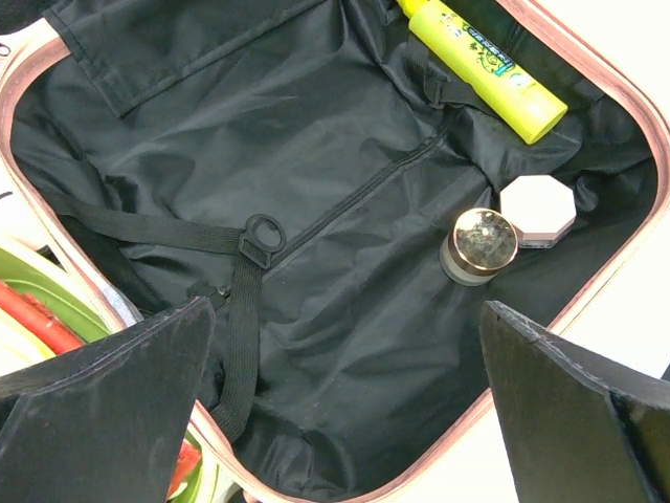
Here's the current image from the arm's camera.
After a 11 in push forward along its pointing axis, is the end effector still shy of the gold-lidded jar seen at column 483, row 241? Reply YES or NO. NO
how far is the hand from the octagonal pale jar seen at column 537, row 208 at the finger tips 12.3 in
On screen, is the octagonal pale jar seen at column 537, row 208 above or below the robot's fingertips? above
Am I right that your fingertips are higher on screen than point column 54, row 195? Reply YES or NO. NO
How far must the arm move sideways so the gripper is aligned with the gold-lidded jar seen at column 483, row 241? right by 4.1 in
